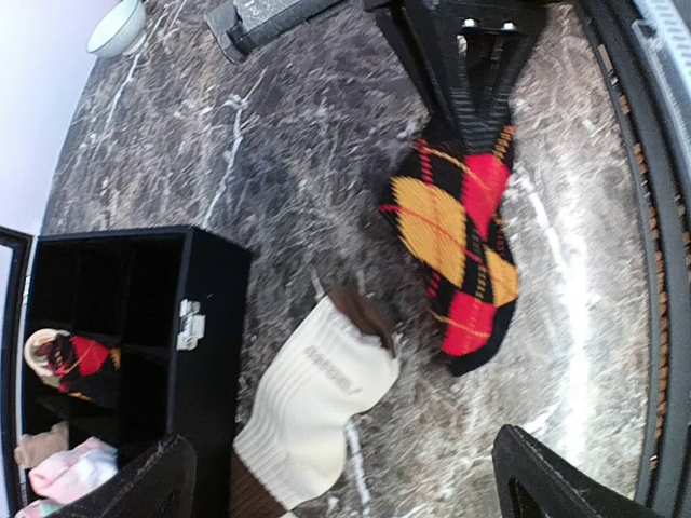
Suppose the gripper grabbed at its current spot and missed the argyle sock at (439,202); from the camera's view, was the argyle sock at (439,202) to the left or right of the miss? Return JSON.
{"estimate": "right"}
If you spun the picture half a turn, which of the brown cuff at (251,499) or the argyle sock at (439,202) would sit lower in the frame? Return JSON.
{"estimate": "the argyle sock"}
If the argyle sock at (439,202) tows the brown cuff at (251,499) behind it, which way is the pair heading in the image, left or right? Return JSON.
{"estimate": "right"}
